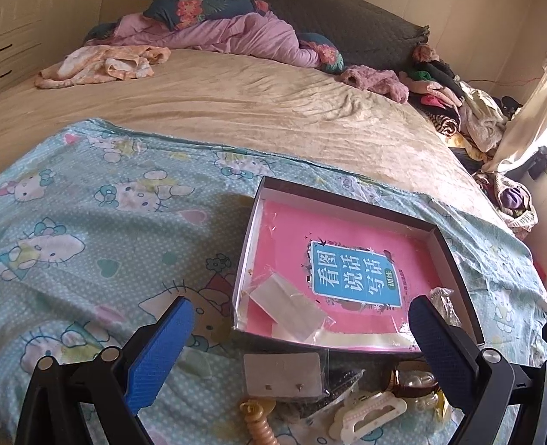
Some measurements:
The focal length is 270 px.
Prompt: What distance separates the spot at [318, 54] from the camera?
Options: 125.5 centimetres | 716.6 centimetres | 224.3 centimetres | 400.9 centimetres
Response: 125.5 centimetres

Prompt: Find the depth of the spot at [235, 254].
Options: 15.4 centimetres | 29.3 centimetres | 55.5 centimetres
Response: 29.3 centimetres

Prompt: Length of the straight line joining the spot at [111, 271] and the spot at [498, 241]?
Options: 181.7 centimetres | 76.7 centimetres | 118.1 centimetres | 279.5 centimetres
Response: 76.7 centimetres

